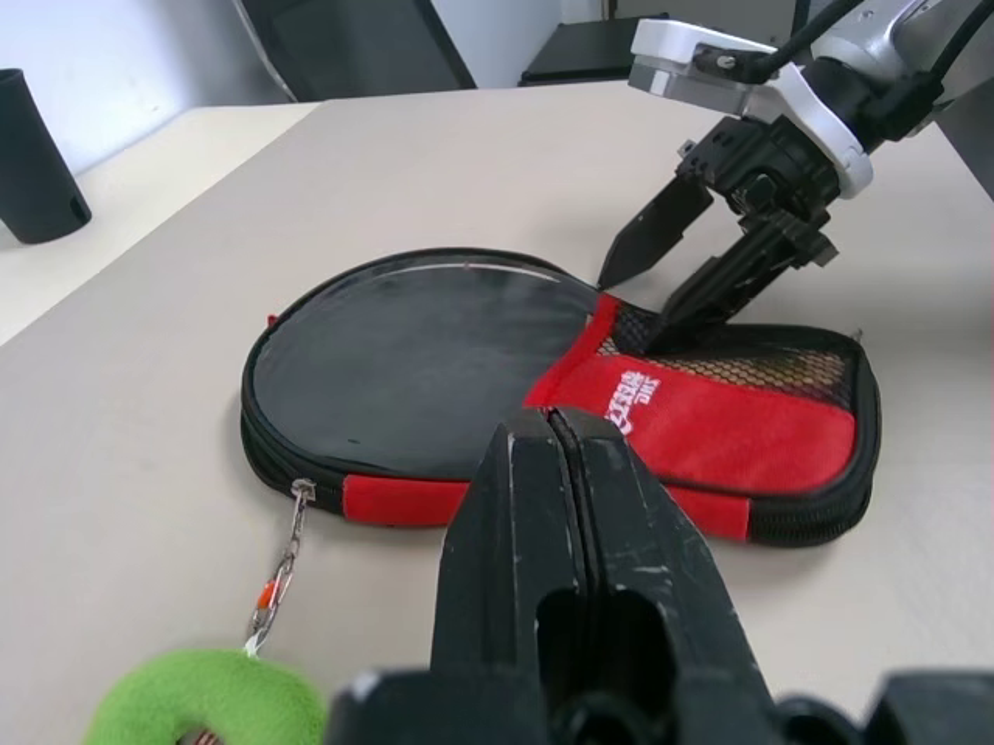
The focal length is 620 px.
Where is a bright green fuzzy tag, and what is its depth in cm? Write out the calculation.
Pixel: (202, 708)
Edge pixels: (106, 696), (319, 696)
Span in pixels = 319 - 106 = 213 px
Real span ≈ 6.7 cm
Depth = focal length · real span / span in pixels = 620 · 6.7 / 213 = 19.5 cm
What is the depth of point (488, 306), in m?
0.329
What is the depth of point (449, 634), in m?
0.061
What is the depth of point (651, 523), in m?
0.068
